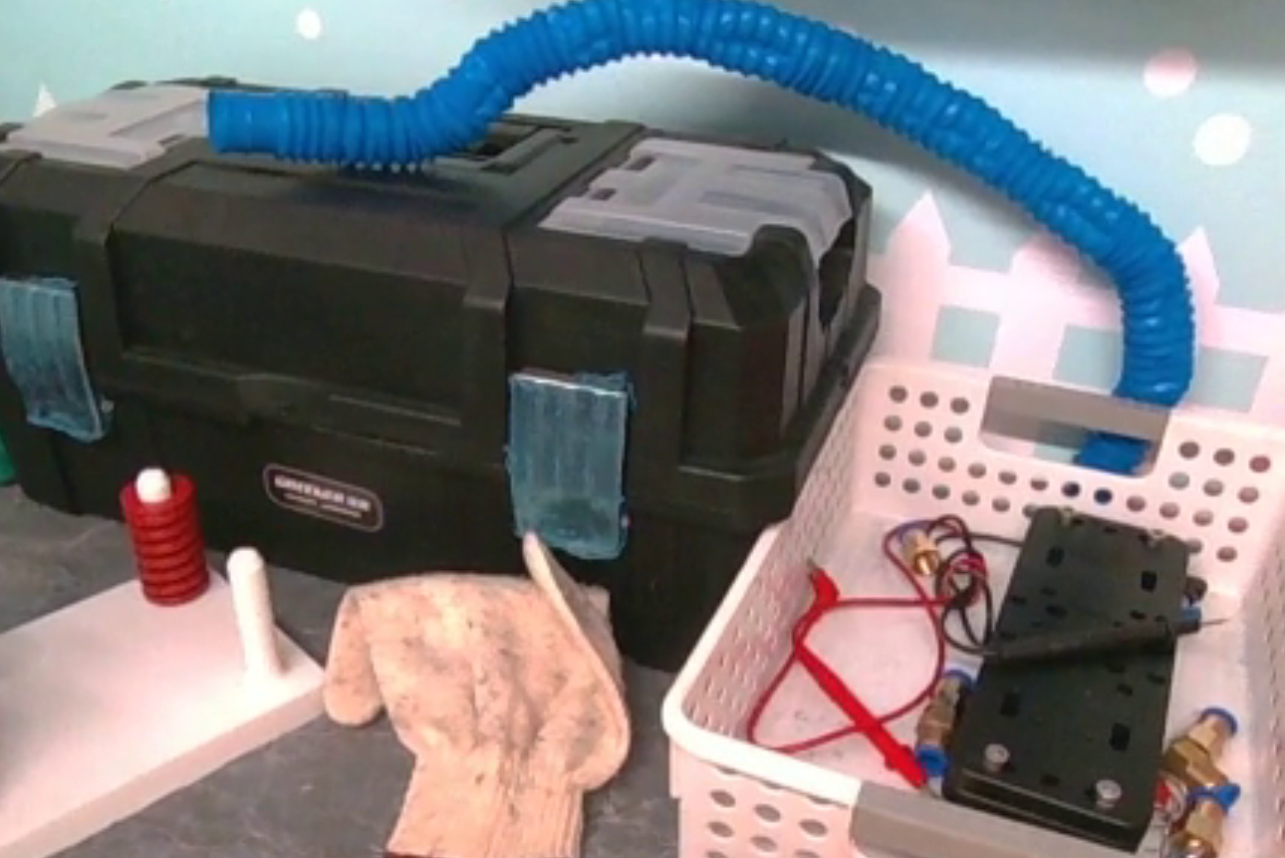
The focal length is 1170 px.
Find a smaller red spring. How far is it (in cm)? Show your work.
Position in the image: (165, 530)
Opposite edges: (132, 547), (203, 535)
Apparent size = √((203 − 132)² + (547 − 535)²) = 72 px
Physical size ≈ 2.9 cm
Distance = focal length × physical size ÷ apparent size = 1170 × 2.9 ÷ 72 = 47.1 cm
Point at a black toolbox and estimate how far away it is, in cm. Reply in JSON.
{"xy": [584, 336], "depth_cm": 40.9}
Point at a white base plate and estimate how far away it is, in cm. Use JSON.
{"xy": [97, 710], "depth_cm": 45.3}
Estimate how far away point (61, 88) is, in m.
0.694
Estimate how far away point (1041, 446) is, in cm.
54.8
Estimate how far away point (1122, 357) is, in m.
0.544
